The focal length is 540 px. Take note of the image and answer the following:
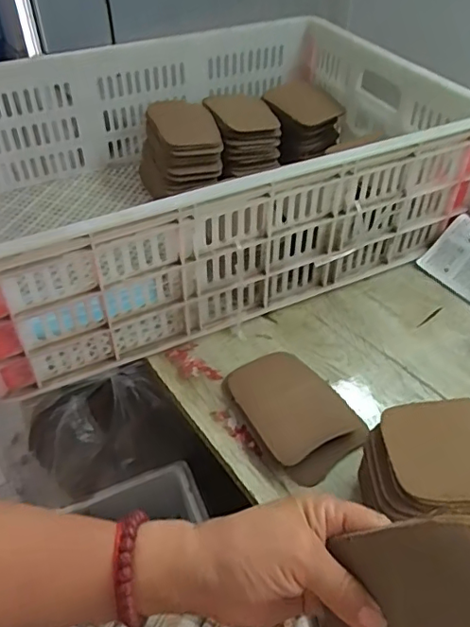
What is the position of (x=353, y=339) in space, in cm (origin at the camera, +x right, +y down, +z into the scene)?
(13.3, 2.8, 61.4)

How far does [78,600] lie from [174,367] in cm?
28.6

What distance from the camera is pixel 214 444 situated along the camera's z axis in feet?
1.67

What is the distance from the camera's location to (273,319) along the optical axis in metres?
0.63

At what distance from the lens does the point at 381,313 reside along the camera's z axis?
2.098 feet

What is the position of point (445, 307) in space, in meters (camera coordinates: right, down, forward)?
(0.250, -0.008, 0.644)

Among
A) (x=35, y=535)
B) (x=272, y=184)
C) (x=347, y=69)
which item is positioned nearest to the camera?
(x=35, y=535)

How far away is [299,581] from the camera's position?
0.30m

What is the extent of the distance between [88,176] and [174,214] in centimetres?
44.1

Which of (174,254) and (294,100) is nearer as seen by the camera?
(174,254)

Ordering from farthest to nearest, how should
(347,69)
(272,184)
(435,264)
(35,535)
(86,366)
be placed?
(347,69) > (435,264) > (86,366) > (272,184) > (35,535)

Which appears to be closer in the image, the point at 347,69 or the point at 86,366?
the point at 86,366

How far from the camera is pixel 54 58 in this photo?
2.334 ft

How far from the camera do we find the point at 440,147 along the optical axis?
1.915 feet

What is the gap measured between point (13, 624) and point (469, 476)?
313 millimetres

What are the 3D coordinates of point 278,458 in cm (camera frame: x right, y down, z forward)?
(3.8, 12.5, 48.2)

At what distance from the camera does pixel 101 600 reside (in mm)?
311

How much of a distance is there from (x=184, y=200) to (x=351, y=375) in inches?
10.12

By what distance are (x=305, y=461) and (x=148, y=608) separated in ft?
0.65

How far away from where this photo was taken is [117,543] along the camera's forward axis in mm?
317

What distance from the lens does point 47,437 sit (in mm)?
944

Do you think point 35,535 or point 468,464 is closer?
point 35,535

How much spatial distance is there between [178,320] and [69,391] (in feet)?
1.43
